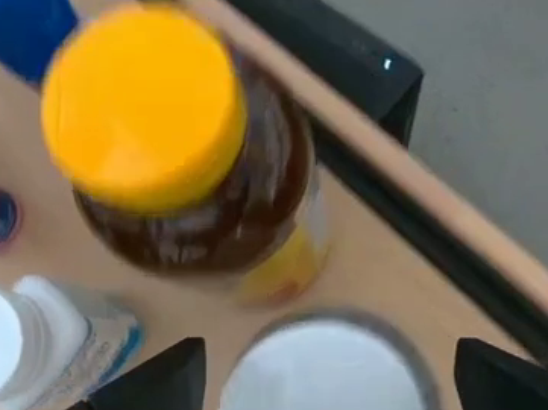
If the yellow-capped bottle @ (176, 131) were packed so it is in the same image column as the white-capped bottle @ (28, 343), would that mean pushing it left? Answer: Yes
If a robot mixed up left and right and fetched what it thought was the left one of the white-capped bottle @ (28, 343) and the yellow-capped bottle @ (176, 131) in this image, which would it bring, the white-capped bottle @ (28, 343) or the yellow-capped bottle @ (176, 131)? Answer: The yellow-capped bottle
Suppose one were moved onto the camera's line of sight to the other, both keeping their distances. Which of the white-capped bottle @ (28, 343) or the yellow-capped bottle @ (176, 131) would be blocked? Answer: The white-capped bottle
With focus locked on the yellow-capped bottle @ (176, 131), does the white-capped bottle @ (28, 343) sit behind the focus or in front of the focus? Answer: Behind the focus
